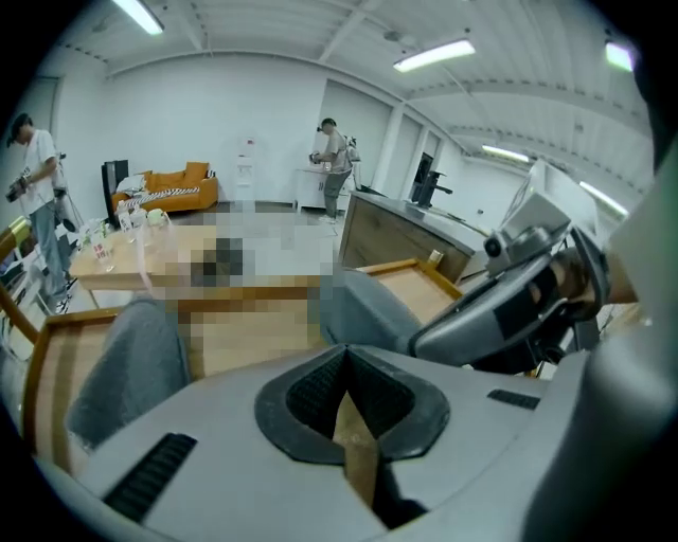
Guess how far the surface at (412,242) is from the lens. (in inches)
14.4 inches.

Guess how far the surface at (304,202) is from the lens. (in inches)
99.5 inches.

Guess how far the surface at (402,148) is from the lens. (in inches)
121.7 inches.

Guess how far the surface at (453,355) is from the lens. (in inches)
2.8 inches.

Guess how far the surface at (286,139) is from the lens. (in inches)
84.4 inches.

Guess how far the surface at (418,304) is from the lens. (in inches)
8.8 inches.

